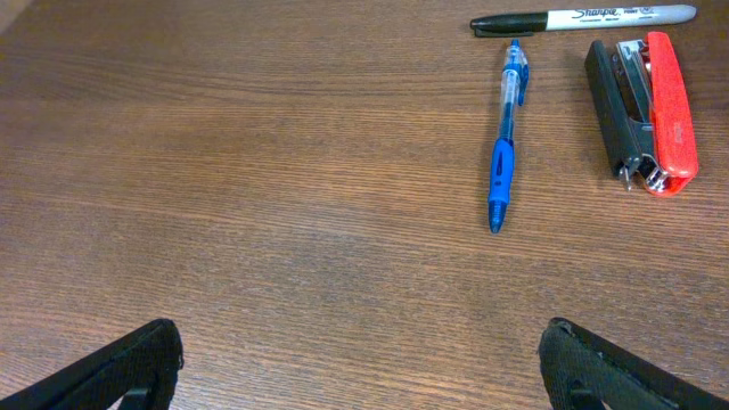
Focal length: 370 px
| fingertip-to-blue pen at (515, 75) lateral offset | right: 4 inches |
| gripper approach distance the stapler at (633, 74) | 6 inches |
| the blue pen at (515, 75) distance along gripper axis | 7 inches |
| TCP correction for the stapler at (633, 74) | right: 6 inches and up: 2 inches |
